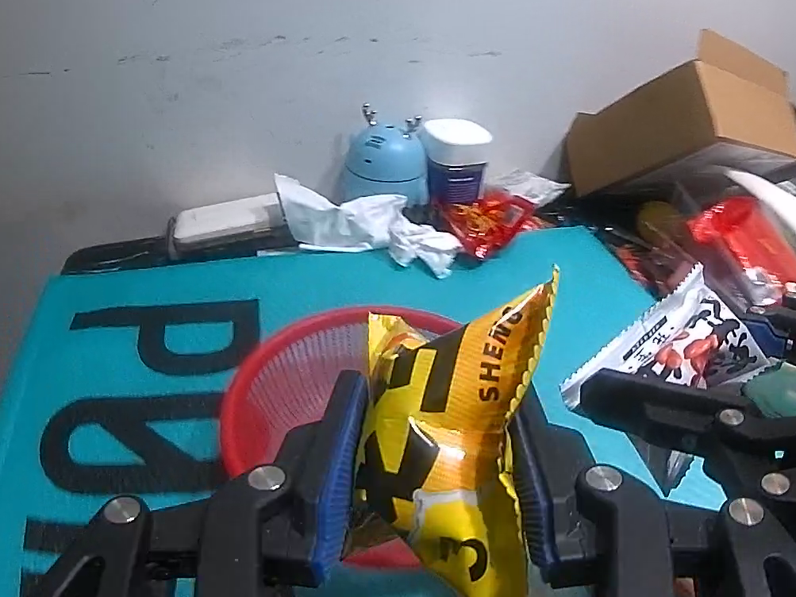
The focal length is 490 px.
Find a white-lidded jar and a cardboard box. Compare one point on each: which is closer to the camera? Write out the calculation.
White-lidded jar: pixel (455, 144), depth ≈ 48.9 cm
Cardboard box: pixel (720, 109), depth ≈ 40.7 cm
Compare the depths: 40.7 < 48.9
Closer to the camera: cardboard box
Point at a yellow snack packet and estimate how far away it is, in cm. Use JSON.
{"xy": [433, 460], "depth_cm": 8.9}
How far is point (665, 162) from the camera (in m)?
0.47
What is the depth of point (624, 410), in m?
0.13
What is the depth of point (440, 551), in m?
0.08
